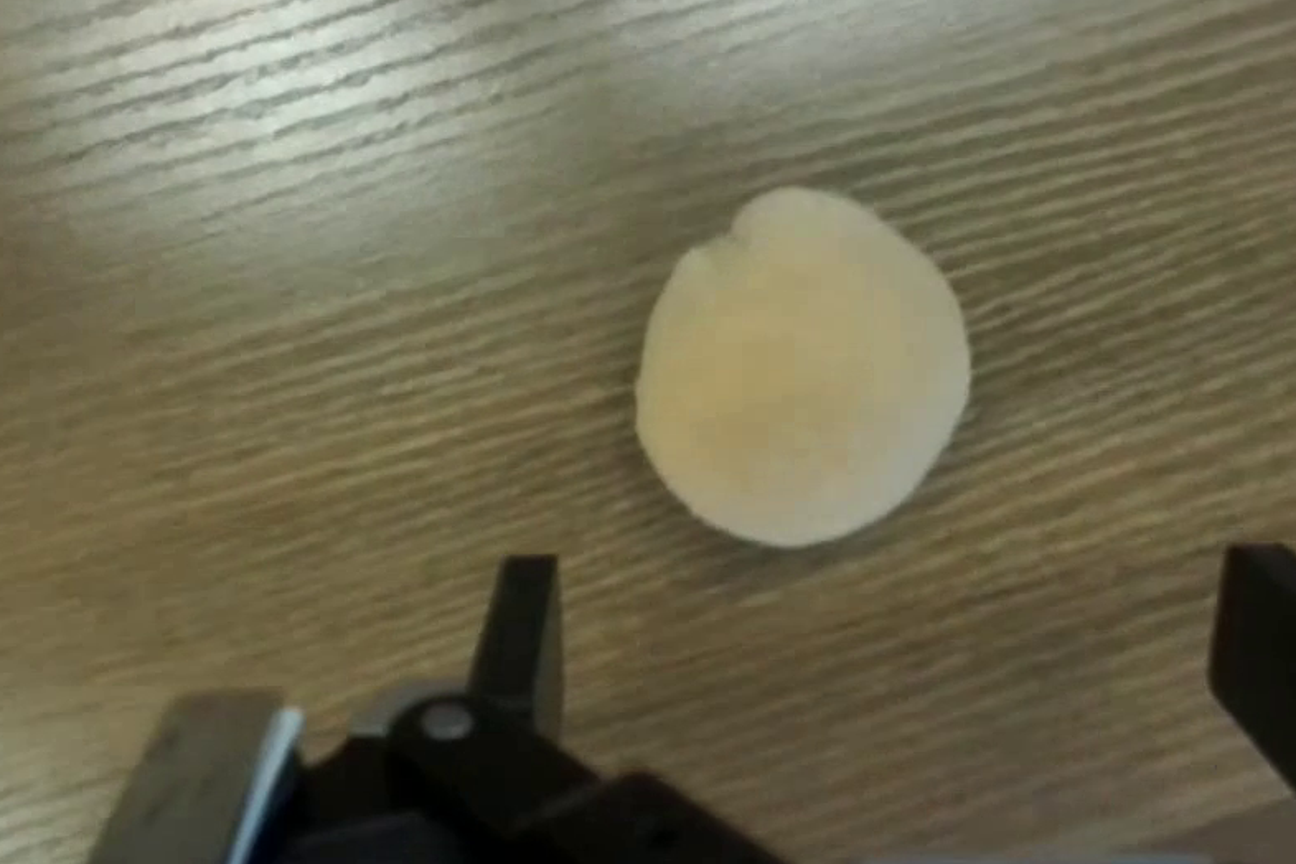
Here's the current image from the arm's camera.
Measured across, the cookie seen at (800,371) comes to 2.2 inches.
